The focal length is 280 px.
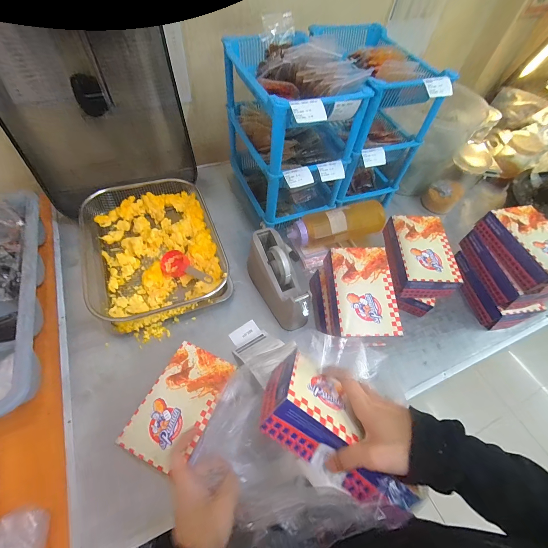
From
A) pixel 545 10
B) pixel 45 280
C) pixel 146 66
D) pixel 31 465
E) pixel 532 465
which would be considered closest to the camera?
pixel 532 465

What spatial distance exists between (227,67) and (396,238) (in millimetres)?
531

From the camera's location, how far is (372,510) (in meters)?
0.300

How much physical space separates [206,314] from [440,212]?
0.706m

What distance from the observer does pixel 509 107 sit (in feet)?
3.460

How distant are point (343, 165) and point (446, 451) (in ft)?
1.783

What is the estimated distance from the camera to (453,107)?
0.812 m

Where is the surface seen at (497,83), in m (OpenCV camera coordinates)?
(0.883, -0.753, 1.124)

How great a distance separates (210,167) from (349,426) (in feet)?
2.567

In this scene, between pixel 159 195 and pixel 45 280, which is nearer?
pixel 45 280

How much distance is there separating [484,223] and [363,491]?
0.592m

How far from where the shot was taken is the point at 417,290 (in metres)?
0.581

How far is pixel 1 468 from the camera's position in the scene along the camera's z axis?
447 millimetres

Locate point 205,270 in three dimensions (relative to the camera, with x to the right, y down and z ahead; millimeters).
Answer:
(-150, -8, 622)

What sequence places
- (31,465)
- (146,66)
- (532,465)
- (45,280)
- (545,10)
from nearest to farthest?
(532,465) → (31,465) → (45,280) → (146,66) → (545,10)

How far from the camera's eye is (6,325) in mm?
547

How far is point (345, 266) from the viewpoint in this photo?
0.533m

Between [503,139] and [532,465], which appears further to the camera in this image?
[503,139]

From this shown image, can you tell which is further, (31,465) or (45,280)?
(45,280)

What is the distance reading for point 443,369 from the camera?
57.1cm

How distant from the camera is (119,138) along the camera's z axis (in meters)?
0.762

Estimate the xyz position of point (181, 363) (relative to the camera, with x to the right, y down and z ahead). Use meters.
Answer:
(-0.159, 0.153, 0.487)

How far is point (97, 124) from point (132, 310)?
19.80 inches
